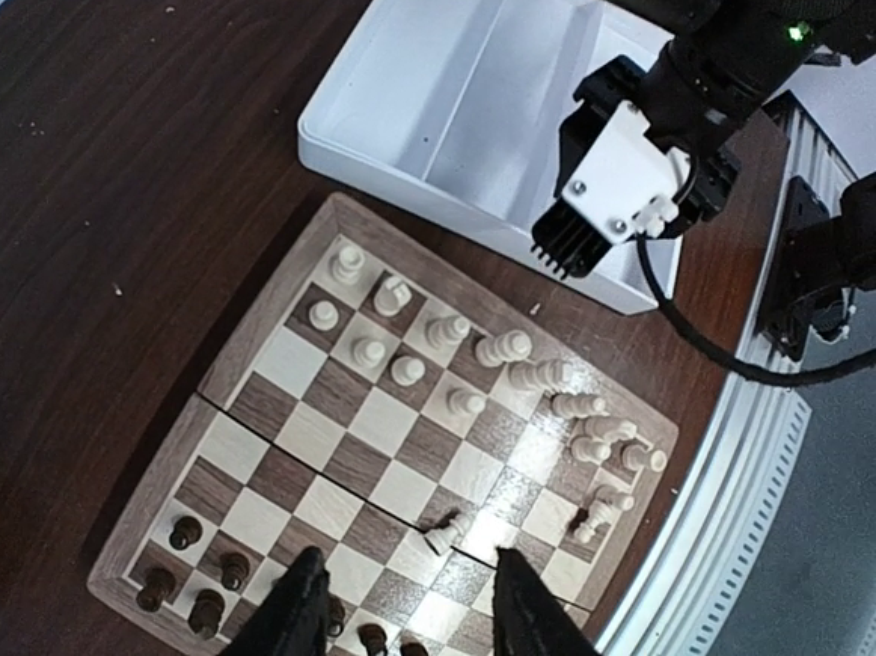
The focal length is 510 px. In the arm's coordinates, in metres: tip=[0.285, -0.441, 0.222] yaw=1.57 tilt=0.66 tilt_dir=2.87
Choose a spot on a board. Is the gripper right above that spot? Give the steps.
Board: at (288, 423)
Where the gripper would land: (345, 473)
Offset right in the image ≈ -0.032 m
Offset up in the image ≈ 0.027 m
Image right, in the arm's axes = (cos(yaw), sin(yaw)) = (cos(1.57), sin(1.57)) = (0.001, 1.000)
Image up, in the arm's axes = (-sin(yaw), cos(yaw)) = (-1.000, 0.001)
Move = offset right × image right + offset up × image up = -0.032 × (0.001, 1.000) + 0.027 × (-1.000, 0.001) = (-0.027, -0.032) m
Target = tip + move = (0.285, -0.441) + (-0.027, -0.032) = (0.258, -0.473) m
Length of the move = √((-0.027)² + (-0.032)²) = 0.042 m
Lined up (within 0.02 m)? 0.042 ≥ 0.02, so no
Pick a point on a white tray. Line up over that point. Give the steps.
White tray: at (434, 113)
Where the gripper would land: (345, 473)
Offset right in the image ≈ 0.056 m
Offset up in the image ≈ 0.240 m
Image right, in the arm's axes = (cos(yaw), sin(yaw)) = (cos(1.57), sin(1.57)) = (0.001, 1.000)
Image up, in the arm's axes = (-sin(yaw), cos(yaw)) = (-1.000, 0.001)
Move = offset right × image right + offset up × image up = 0.056 × (0.001, 1.000) + 0.240 × (-1.000, 0.001) = (-0.240, 0.056) m
Target = tip + move = (0.285, -0.441) + (-0.240, 0.056) = (0.045, -0.385) m
Length of the move = √((-0.240)² + 0.056²) = 0.246 m
Lined up to begin with (within 0.02 m)? 0.246 ≥ 0.02, so no
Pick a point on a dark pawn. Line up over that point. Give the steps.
Dark pawn: at (160, 581)
Where the gripper would land: (345, 473)
Offset right in the image ≈ -0.104 m
Offset up in the image ≈ -0.066 m
Image right, in the arm's axes = (cos(yaw), sin(yaw)) = (cos(1.57), sin(1.57)) = (0.001, 1.000)
Image up, in the arm's axes = (-sin(yaw), cos(yaw)) = (-1.000, 0.001)
Move = offset right × image right + offset up × image up = -0.104 × (0.001, 1.000) + (-0.066) × (-1.000, 0.001) = (0.066, -0.104) m
Target = tip + move = (0.285, -0.441) + (0.066, -0.104) = (0.351, -0.545) m
Length of the move = √(0.066² + (-0.104)²) = 0.123 m
Lined up to begin with (within 0.02 m)? 0.123 ≥ 0.02, so no
